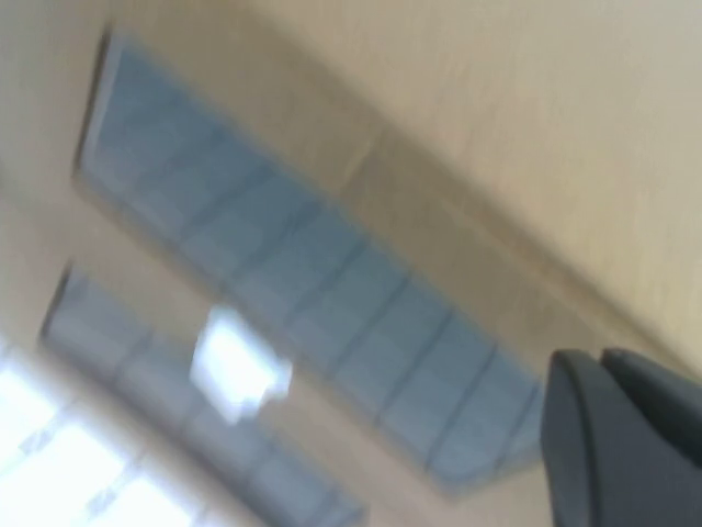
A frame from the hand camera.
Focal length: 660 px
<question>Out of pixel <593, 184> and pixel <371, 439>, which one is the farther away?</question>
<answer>pixel <371, 439></answer>
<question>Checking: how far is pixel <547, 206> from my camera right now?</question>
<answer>0.188 m</answer>
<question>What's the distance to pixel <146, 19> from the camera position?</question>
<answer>0.194 m</answer>
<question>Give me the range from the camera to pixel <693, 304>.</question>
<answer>0.190 m</answer>
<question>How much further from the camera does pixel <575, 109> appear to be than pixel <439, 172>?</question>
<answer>0.043 m</answer>
